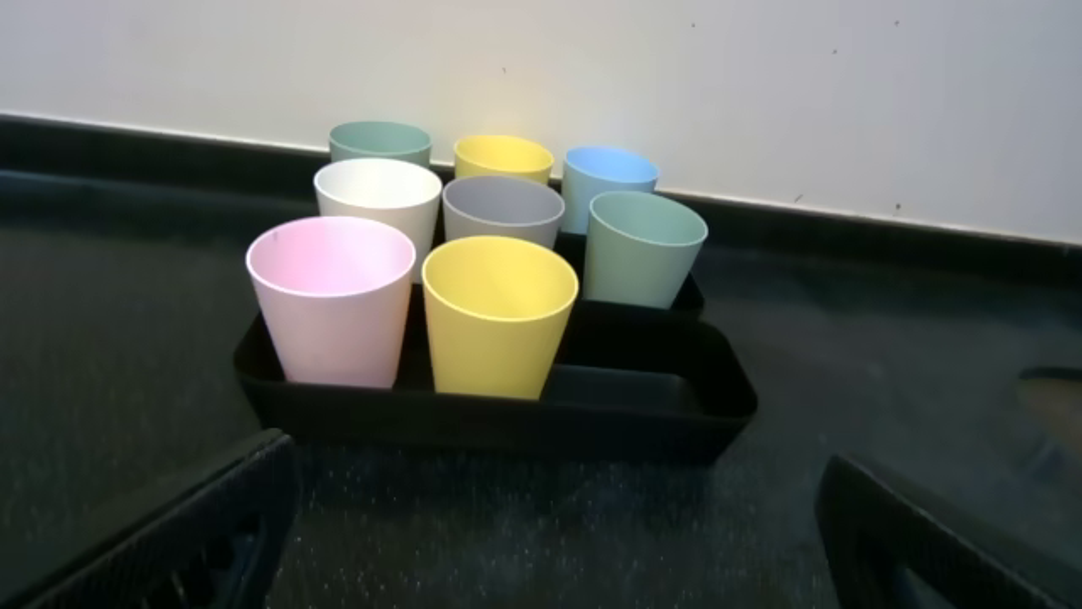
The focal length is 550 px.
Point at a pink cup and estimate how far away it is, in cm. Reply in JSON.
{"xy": [332, 296], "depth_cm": 23.1}
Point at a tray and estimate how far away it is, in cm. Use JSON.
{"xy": [643, 415], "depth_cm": 26.7}
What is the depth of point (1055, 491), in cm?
31.5
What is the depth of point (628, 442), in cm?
28.2
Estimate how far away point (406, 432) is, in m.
0.275
